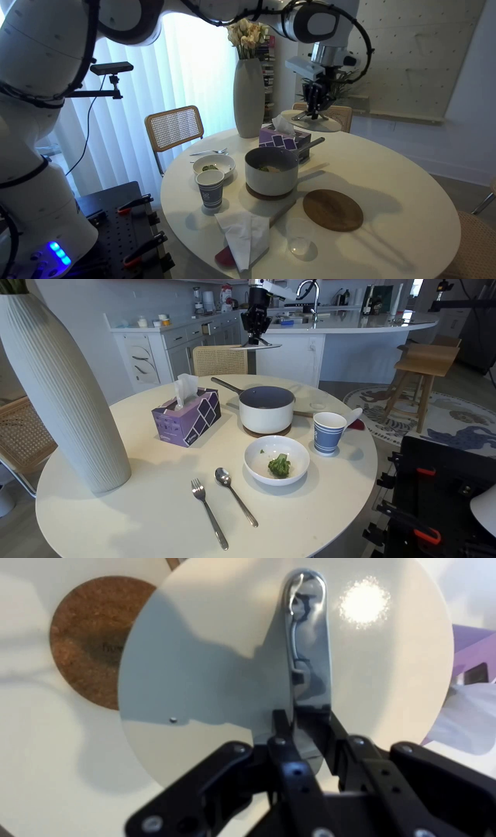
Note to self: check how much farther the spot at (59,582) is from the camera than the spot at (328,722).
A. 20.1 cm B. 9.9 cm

A

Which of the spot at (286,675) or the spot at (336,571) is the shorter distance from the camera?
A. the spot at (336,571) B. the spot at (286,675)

A

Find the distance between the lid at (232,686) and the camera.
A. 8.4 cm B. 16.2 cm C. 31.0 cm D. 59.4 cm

B

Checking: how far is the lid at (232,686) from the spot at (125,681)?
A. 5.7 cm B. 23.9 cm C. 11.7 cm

A

